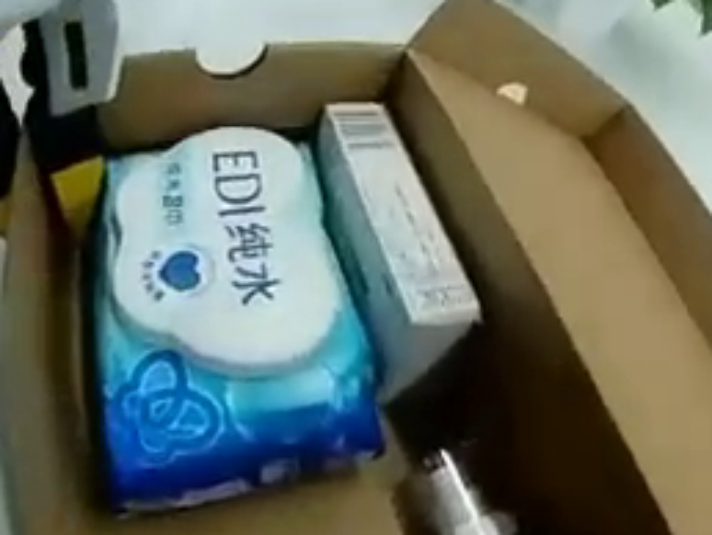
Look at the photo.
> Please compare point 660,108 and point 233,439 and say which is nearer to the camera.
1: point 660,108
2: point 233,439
2
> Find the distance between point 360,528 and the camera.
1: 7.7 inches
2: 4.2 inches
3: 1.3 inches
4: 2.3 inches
1
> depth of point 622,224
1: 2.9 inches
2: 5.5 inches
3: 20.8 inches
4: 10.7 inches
4
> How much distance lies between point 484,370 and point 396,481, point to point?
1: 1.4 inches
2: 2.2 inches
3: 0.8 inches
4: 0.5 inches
2
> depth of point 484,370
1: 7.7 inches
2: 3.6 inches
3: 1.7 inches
1
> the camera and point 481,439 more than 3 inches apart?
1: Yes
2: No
1
